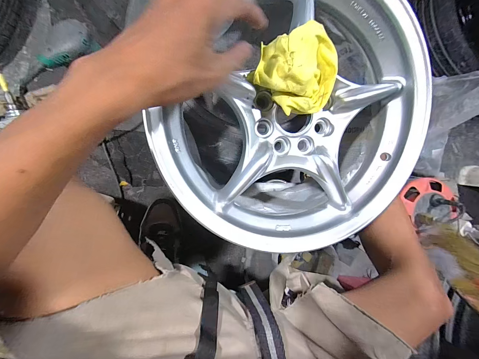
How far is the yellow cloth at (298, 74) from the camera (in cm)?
29.5
